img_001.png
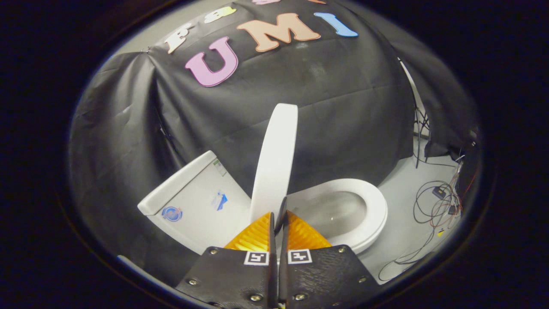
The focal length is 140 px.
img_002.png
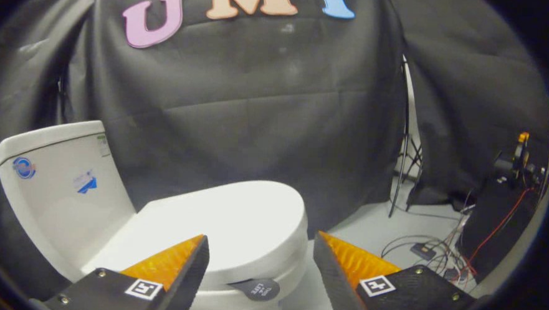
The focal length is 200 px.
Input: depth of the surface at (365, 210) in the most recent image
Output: About 106.4 cm
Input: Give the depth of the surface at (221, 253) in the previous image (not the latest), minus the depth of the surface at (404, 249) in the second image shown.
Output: -60.2 cm
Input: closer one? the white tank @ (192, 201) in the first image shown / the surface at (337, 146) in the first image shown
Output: The white tank @ (192, 201) in the first image shown
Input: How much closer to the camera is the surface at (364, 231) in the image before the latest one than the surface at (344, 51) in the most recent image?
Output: 43.0 cm
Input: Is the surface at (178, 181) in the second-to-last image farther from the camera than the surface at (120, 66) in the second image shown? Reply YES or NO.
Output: NO
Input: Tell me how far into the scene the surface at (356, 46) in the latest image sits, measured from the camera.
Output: About 69.6 cm
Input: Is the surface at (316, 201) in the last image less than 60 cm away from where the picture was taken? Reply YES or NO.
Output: NO
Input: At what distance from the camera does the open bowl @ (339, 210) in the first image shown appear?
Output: About 41.4 cm
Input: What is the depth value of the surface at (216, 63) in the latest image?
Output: About 67.9 cm
